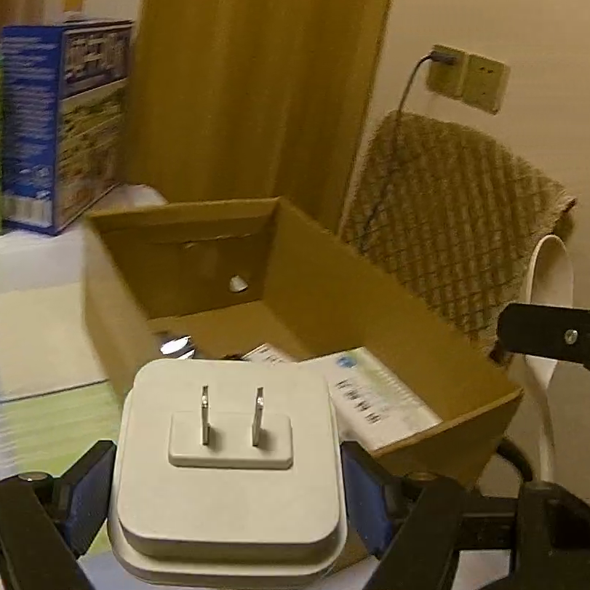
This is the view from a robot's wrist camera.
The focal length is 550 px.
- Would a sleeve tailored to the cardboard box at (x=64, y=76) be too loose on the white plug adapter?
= yes
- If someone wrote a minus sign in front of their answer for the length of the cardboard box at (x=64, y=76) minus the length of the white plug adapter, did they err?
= yes
